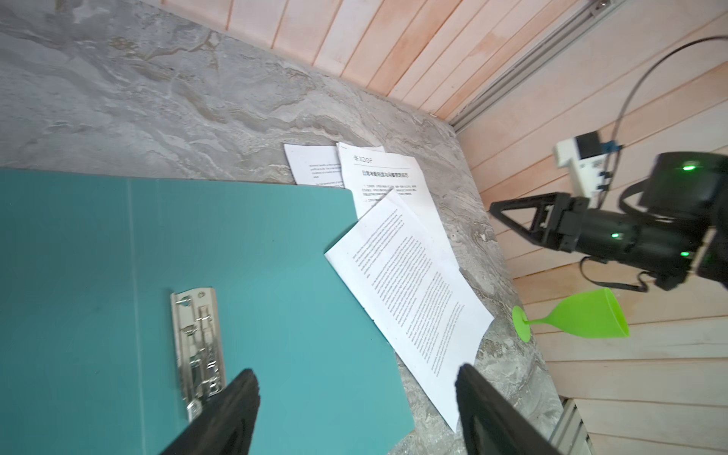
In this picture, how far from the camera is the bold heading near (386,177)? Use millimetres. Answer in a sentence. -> The range from the camera to the bold heading near (386,177) is 460 millimeters.
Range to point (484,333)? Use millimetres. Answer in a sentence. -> Along the camera's viewing axis, point (484,333) is 474 millimeters out.
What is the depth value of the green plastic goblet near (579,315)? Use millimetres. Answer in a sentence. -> The range from the camera to the green plastic goblet near (579,315) is 476 millimeters.
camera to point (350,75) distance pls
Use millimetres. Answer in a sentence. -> Point (350,75) appears at a camera distance of 524 millimeters.
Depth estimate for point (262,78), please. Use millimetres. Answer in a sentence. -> Looking through the camera, point (262,78) is about 366 millimeters away.
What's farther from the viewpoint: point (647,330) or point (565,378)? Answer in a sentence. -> For point (647,330) versus point (565,378), the deeper object is point (565,378).
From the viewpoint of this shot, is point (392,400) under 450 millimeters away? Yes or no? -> yes
